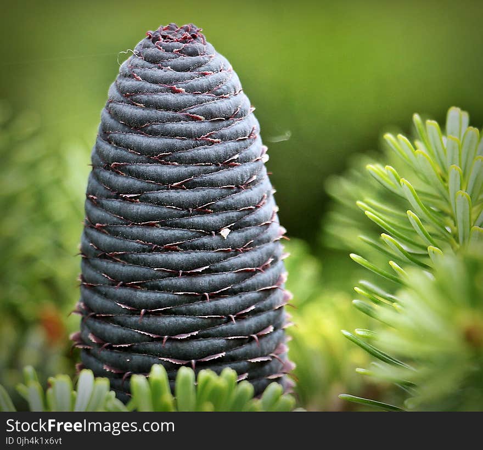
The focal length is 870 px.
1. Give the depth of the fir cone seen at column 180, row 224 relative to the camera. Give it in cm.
16.4 centimetres
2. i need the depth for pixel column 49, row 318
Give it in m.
0.211 metres
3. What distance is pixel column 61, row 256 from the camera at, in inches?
9.0 inches
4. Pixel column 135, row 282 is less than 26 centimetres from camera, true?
Yes
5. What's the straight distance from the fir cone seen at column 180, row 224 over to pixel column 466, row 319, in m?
0.058 metres
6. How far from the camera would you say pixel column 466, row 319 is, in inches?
5.1 inches
